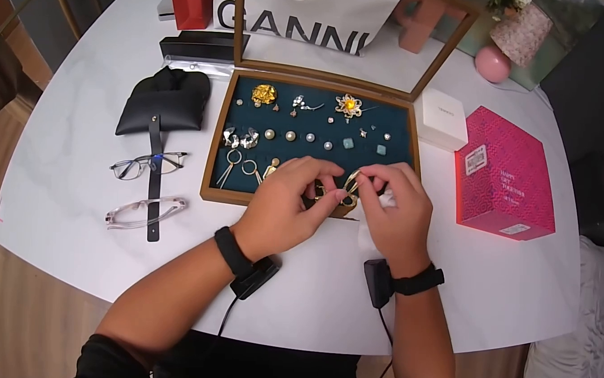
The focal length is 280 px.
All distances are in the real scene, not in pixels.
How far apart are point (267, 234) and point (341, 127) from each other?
0.799 ft

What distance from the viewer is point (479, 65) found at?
2.069ft

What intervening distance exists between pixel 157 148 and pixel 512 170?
62.1 centimetres

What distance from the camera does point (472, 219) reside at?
0.416 metres

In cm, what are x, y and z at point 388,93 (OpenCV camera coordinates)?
(16.4, -18.7, 49.3)

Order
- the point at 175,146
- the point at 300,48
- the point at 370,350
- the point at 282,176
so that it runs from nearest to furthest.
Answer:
the point at 282,176, the point at 370,350, the point at 175,146, the point at 300,48

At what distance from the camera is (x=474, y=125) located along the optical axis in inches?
17.80

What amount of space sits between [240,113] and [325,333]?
14.62 inches

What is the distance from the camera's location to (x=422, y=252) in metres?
0.326

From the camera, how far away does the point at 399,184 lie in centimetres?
31.1

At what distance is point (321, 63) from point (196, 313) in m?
0.514

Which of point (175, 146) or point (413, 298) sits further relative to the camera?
point (175, 146)

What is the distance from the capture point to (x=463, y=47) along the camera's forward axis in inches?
25.09

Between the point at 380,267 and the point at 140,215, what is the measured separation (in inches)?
14.47

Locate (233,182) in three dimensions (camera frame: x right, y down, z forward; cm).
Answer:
(-10.3, -1.0, 40.8)

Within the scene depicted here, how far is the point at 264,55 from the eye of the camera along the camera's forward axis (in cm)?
52.3

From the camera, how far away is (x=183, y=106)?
0.420m

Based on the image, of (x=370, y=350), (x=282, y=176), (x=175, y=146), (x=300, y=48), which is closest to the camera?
(x=282, y=176)

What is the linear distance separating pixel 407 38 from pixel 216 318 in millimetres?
725

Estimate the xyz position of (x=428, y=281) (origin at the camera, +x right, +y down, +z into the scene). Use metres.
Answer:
(0.169, 0.122, 0.326)

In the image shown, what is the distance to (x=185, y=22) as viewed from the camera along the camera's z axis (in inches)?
19.49

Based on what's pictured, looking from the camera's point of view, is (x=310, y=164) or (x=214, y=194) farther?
(x=214, y=194)
